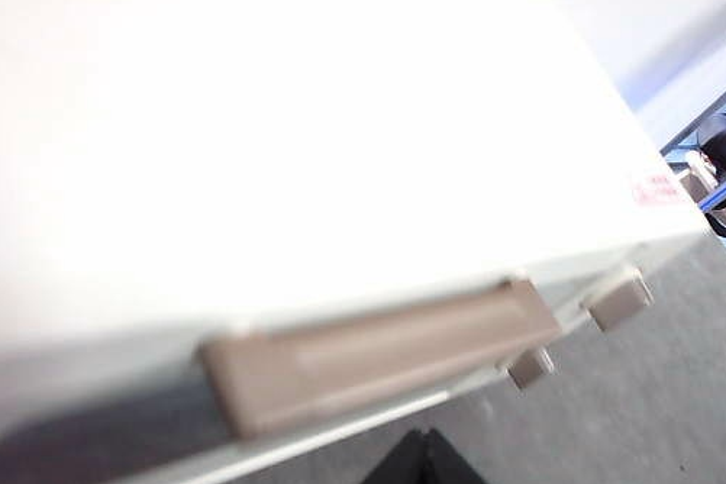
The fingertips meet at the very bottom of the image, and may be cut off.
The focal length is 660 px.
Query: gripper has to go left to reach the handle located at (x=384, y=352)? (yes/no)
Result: Yes
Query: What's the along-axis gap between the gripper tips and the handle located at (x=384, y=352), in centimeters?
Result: 7 cm
